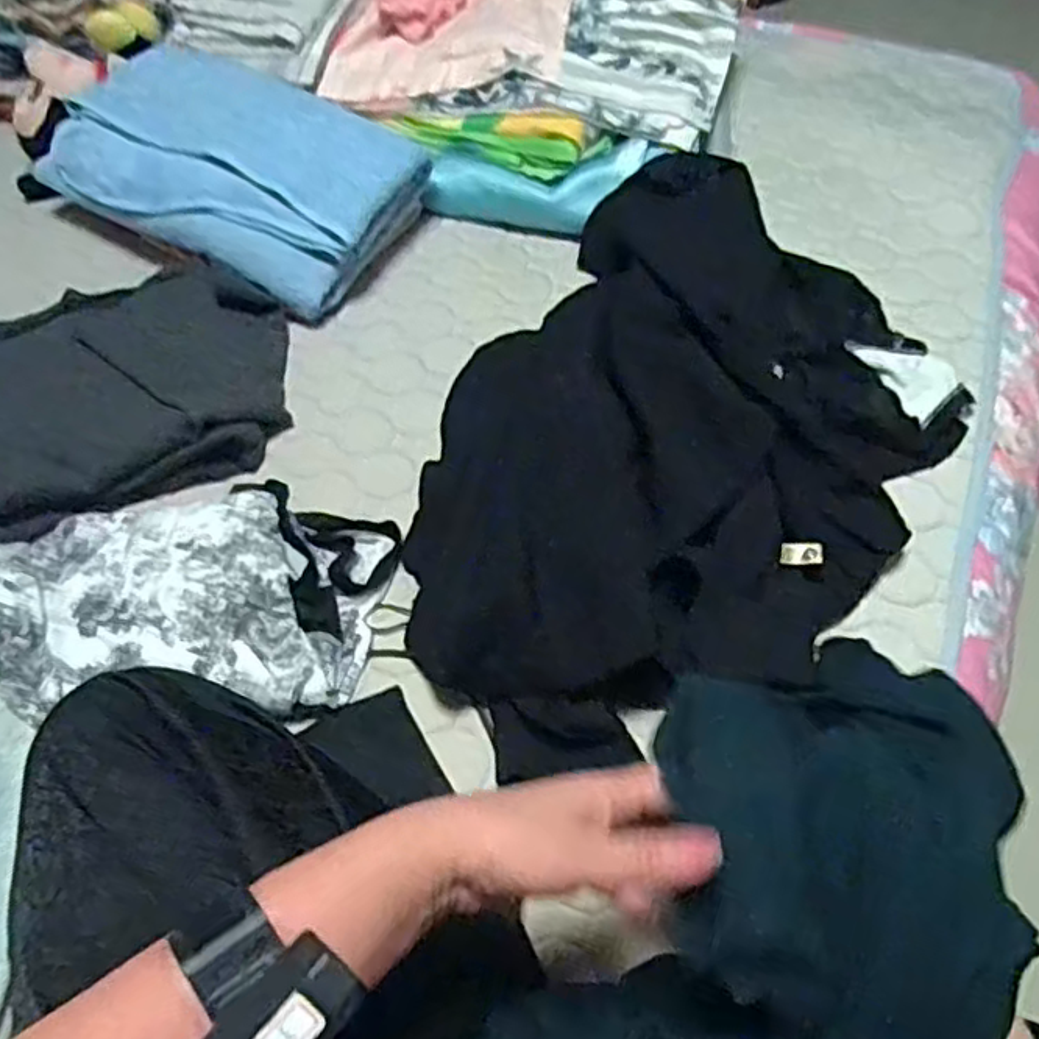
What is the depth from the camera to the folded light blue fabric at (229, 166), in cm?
83.3
